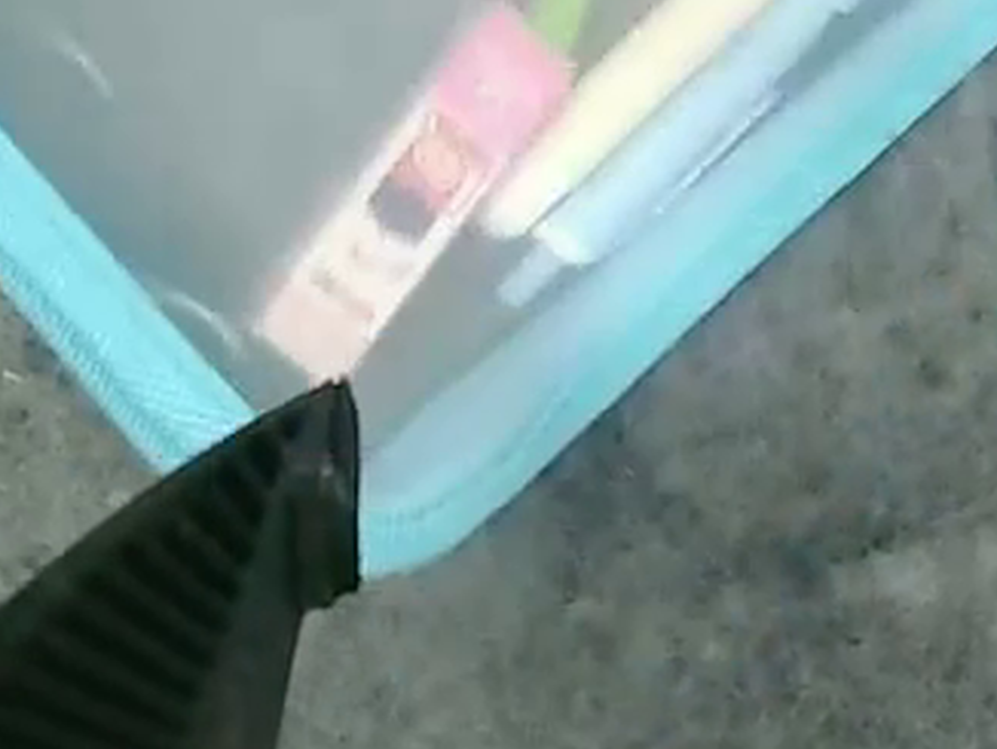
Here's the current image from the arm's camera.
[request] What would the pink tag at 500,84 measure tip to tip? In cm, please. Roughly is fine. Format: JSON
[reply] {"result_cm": 6}
